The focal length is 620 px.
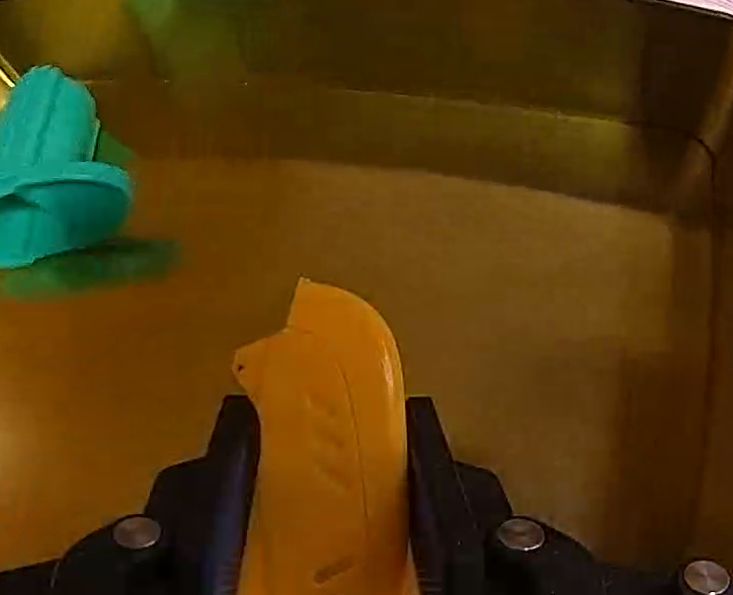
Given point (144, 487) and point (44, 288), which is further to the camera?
point (44, 288)

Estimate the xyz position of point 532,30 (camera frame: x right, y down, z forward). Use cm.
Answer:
(4.5, -7.0, 15.1)

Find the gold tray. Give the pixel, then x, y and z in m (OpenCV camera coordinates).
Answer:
(532, 252), at (0.045, -0.012, 0.163)

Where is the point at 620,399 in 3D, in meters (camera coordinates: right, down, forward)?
(0.064, 0.026, 0.146)

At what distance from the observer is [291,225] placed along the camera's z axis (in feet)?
0.586

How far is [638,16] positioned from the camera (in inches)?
5.23

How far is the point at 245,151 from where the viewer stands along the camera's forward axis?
190mm

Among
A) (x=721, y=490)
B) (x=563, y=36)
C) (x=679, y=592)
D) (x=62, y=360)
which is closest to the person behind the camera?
(x=679, y=592)

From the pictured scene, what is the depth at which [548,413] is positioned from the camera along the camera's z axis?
0.487 ft

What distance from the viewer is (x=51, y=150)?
16.3 cm

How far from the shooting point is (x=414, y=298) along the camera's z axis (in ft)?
0.540

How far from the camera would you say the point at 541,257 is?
16.2cm

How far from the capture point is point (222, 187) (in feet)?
0.615

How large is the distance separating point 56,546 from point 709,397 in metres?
0.183

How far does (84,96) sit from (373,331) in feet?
0.442

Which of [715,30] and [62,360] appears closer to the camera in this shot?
[715,30]

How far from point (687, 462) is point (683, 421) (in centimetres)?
1.1

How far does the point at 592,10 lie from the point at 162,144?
14.2 centimetres
